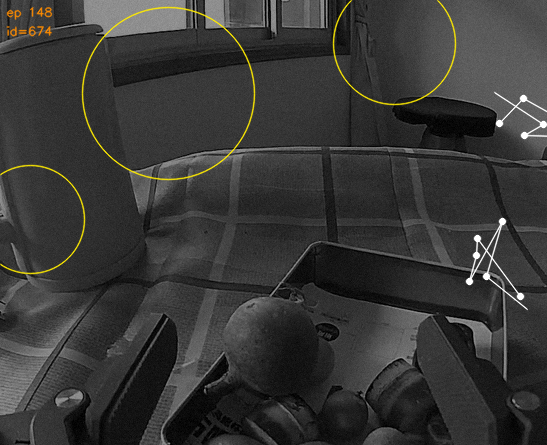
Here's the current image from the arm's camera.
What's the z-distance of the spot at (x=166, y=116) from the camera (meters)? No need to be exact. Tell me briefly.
It's 1.29 meters away.
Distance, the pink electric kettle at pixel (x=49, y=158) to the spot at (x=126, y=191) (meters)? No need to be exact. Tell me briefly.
It's about 0.09 meters.
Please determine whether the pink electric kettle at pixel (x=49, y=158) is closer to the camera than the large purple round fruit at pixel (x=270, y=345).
No.
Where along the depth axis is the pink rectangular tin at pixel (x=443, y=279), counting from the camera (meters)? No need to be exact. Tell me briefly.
About 0.27 meters from the camera.
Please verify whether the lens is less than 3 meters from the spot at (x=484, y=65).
Yes.
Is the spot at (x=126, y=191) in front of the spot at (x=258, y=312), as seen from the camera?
No.
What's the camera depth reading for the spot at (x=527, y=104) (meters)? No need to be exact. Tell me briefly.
I'd say 2.04 meters.
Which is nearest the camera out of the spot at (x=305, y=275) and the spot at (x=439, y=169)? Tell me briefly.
It's the spot at (x=305, y=275).
